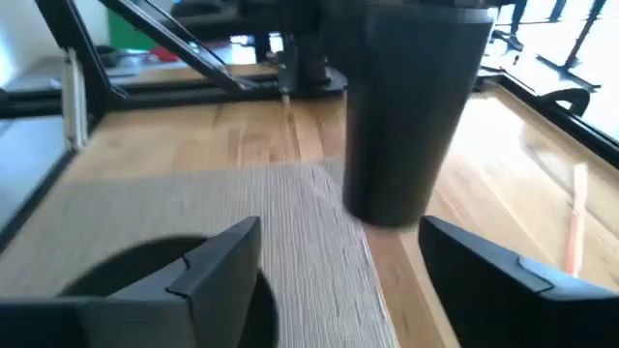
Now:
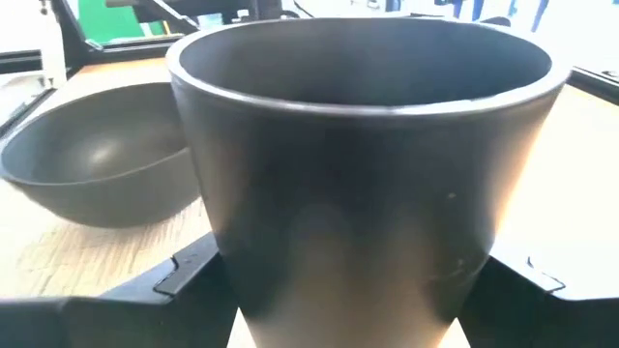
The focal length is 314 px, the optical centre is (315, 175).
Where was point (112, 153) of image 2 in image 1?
hidden
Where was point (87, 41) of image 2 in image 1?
[113, 89]
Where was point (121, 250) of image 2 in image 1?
out of view
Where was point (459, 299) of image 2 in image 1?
on the gripper
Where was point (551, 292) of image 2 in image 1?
on the gripper
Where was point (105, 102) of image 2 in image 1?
[129, 260]
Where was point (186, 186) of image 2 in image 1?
out of view
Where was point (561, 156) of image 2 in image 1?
out of view
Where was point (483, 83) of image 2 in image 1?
out of view
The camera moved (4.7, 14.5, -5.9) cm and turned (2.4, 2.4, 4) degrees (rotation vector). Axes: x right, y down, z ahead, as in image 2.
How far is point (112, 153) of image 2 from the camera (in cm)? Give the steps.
Match in image 1: hidden, so can't triangulate
Estimated depth: about 27.9 cm
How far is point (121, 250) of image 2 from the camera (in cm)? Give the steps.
Match in image 1: out of view, so can't triangulate
Estimated depth: about 23.4 cm
